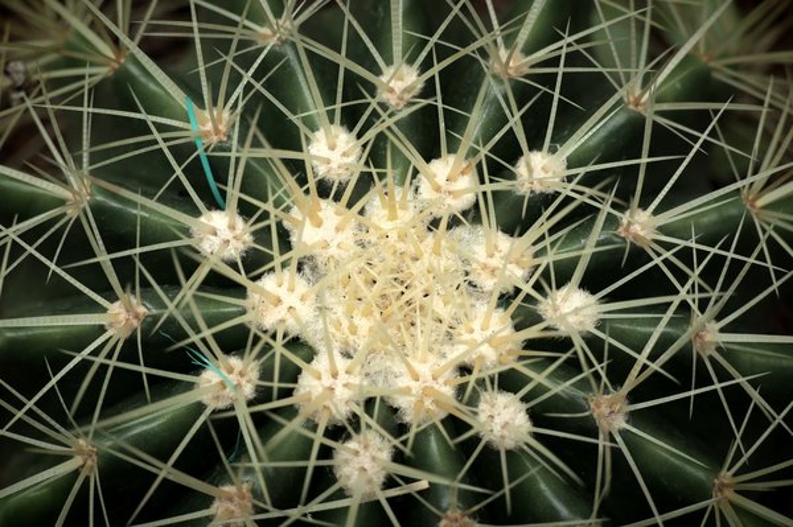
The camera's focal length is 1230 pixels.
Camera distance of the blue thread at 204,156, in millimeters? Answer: 262
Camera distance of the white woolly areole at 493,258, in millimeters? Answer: 263
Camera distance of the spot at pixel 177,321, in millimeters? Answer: 260
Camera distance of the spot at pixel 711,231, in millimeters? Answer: 274
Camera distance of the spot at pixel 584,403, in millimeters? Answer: 254
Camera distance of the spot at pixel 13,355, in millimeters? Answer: 271
